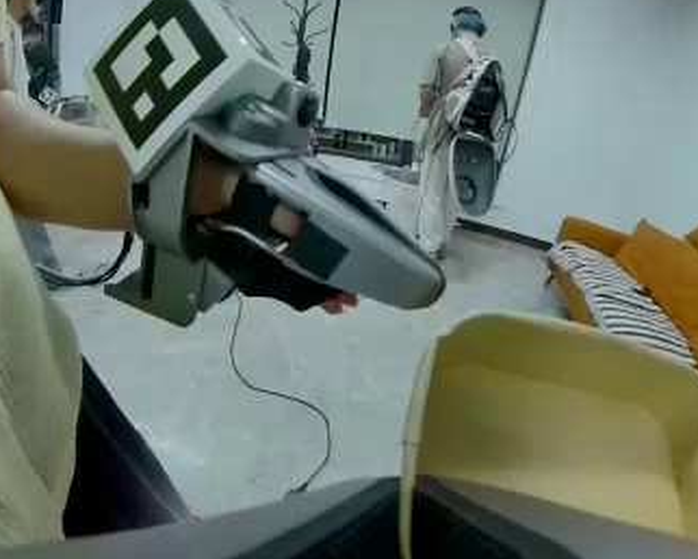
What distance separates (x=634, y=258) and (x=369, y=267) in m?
2.166

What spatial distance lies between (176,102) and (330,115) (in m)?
3.321

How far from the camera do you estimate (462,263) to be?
225.2 cm

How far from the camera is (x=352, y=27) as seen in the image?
2.644 metres

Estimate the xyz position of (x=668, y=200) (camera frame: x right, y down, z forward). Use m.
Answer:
(2.666, -0.777, 1.993)

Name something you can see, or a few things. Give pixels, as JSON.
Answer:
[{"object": "container", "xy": [579, 434]}]

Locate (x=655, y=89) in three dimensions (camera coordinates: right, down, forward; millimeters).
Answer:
(2344, -1630, 1768)

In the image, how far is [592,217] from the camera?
2397 mm

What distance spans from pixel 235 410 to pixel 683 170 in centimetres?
351.6

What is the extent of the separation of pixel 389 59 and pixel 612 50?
6.167 feet

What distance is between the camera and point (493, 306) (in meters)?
1.757

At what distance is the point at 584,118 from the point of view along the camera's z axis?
216.9 cm

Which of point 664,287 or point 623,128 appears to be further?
point 623,128

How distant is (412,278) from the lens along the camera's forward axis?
15.4 centimetres

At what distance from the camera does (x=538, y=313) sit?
175.7 cm

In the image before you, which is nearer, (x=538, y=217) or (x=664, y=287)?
(x=664, y=287)

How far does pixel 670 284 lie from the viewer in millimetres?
1161

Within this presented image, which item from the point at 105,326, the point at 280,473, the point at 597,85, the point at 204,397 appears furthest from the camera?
the point at 597,85
